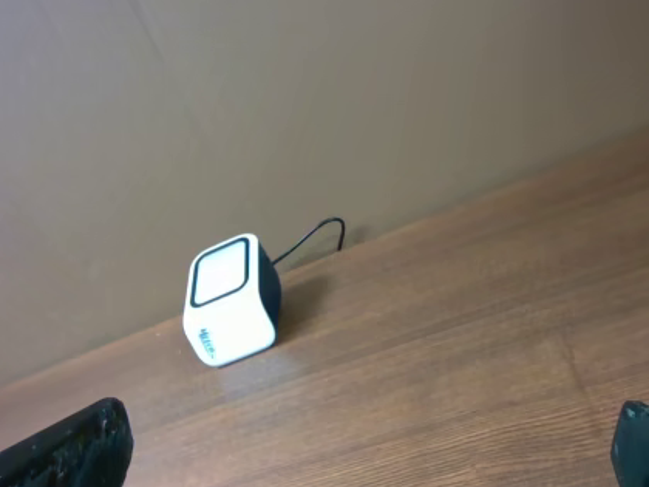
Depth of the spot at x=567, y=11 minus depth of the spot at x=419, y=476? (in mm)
Approximately 215 millimeters.
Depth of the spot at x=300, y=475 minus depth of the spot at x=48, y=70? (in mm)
Approximately -259 millimeters.
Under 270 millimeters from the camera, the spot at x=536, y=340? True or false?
false
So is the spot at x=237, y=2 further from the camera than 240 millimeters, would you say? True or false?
true
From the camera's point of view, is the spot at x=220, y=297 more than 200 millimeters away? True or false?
true
